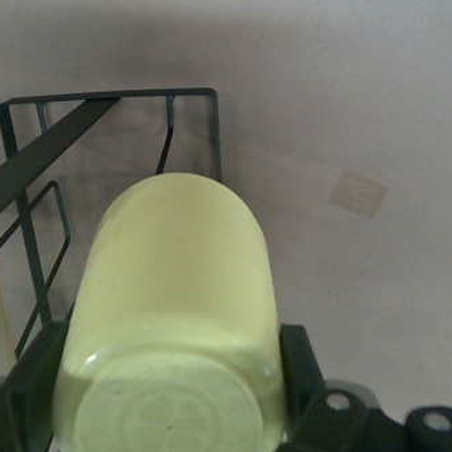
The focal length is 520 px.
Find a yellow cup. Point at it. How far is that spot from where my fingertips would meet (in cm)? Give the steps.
Where the fingertips would meet: pixel (178, 348), depth: about 16.4 cm
Yellow cup: pixel (172, 385), depth: about 12.7 cm
Forward = object depth - fingertip depth = 12.7 - 16.4 = -3.7 cm
Right of the fingertips: about 0.1 cm
Down from the fingertips: about -0.4 cm
Straight-line distance = sqrt(forward^2 + right^2 + down^2) = sqrt((-3.7)^2 + 0.1^2 + (-0.4)^2) = 3.7 cm
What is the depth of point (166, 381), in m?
0.127
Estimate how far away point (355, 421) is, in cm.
10.5
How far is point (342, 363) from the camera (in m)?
0.360
